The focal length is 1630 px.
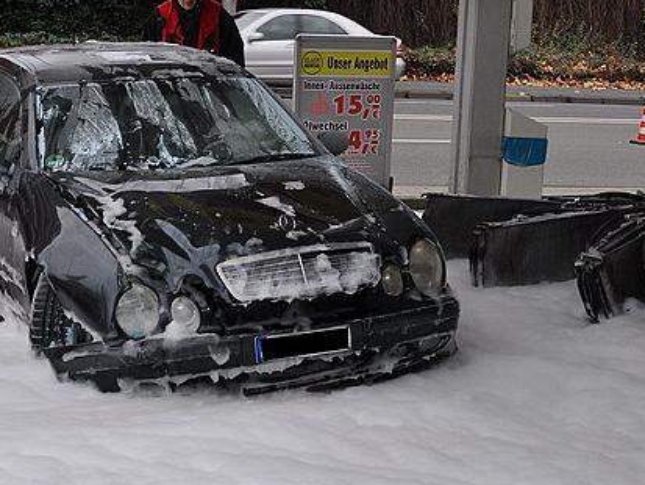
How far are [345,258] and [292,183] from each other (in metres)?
0.68

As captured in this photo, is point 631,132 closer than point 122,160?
No

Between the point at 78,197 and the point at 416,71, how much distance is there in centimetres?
2340

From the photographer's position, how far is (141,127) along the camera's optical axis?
7.93m

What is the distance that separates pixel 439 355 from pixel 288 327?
35.3 inches

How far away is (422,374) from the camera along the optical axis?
726 centimetres

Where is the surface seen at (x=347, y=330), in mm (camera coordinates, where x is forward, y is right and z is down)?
(6875, 105, 373)

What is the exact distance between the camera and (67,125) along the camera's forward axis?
787 cm

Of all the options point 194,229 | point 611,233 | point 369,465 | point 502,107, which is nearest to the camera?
point 369,465

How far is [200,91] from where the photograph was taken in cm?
824

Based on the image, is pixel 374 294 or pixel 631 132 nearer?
pixel 374 294

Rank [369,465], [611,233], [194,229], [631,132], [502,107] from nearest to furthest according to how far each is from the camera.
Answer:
[369,465], [194,229], [611,233], [502,107], [631,132]

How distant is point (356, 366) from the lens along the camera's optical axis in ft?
22.8

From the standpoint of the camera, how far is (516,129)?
12.0 meters

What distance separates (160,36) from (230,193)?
335 cm

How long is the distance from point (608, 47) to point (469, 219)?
78.1ft

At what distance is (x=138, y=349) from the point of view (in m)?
6.63

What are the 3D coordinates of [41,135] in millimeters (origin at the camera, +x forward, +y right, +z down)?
(7817, -1321, -501)

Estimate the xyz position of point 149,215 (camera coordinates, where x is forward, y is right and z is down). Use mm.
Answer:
(7033, -738, -115)

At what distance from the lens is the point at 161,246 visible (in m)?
6.84

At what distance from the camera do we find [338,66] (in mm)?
11386

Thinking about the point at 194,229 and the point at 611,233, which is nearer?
the point at 194,229

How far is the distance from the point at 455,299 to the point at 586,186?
897 centimetres
